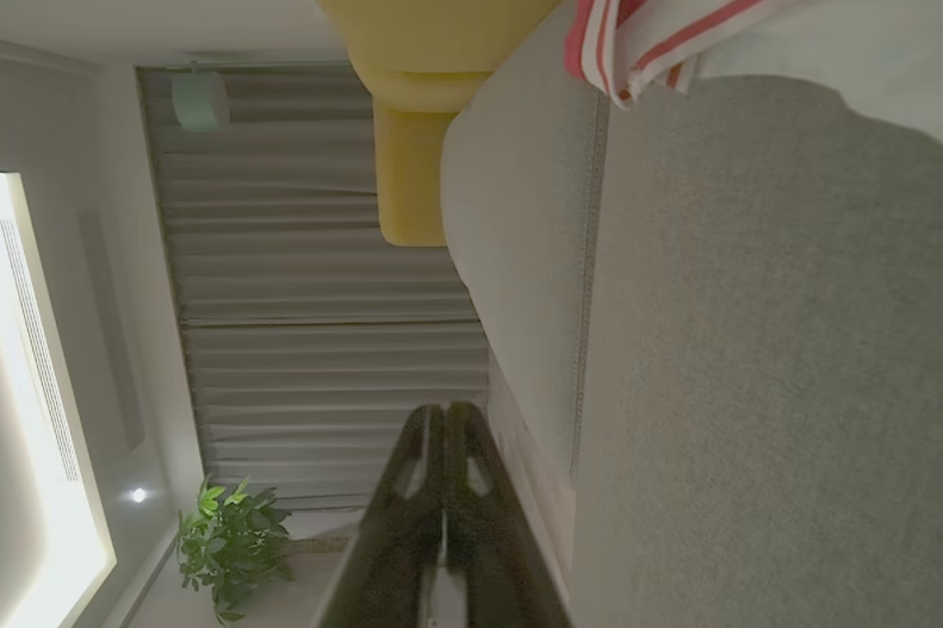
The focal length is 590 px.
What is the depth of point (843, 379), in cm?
16.3
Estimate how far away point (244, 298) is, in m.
3.742
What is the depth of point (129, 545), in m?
3.673
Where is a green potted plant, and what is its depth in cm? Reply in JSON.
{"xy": [231, 543], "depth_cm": 338.1}
